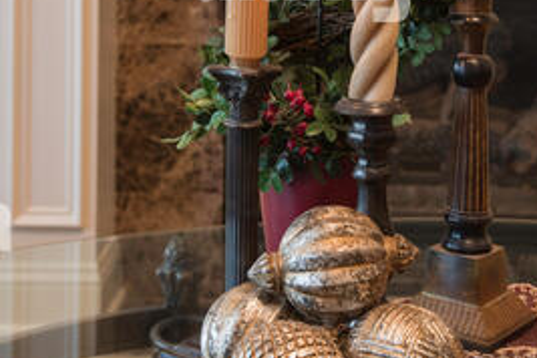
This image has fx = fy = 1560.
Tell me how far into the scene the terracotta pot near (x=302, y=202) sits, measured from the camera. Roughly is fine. ~1.5 metres.
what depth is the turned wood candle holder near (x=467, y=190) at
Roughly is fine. ~1.4 metres.
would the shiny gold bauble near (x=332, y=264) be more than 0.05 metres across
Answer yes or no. Yes.
